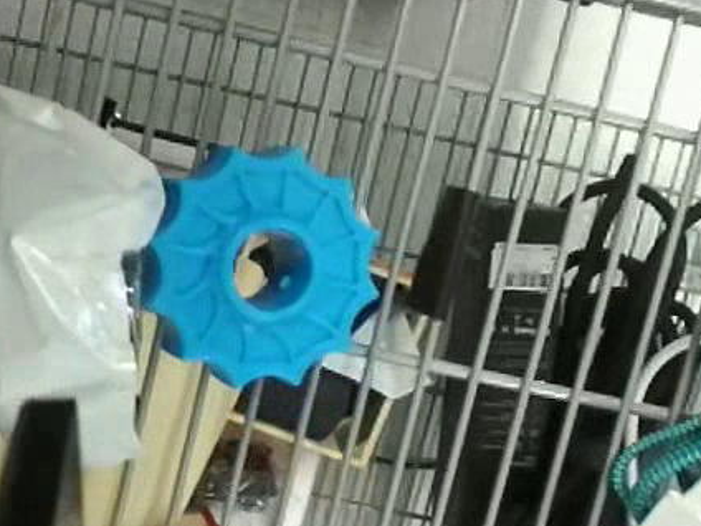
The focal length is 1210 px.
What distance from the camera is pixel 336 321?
413 mm

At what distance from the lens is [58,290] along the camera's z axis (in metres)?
0.374

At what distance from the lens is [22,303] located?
1.223 ft

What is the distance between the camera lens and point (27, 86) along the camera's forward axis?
442 millimetres

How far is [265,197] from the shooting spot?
402 millimetres

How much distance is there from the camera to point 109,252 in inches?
14.85
